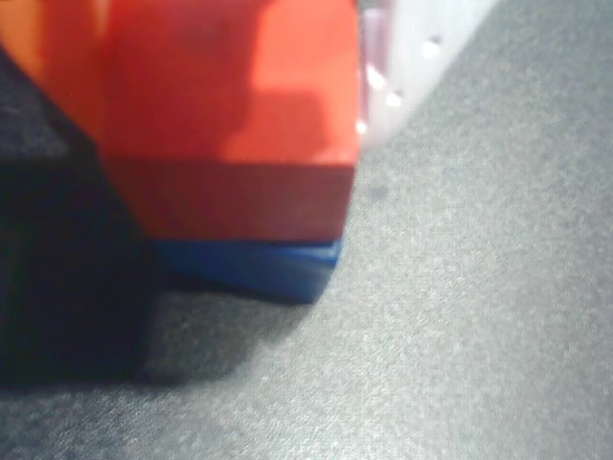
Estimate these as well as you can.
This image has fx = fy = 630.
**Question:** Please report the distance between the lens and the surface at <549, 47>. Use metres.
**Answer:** 0.098m

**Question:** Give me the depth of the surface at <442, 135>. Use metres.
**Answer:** 0.092m

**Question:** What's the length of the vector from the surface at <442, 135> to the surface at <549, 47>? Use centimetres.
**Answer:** 2.5cm

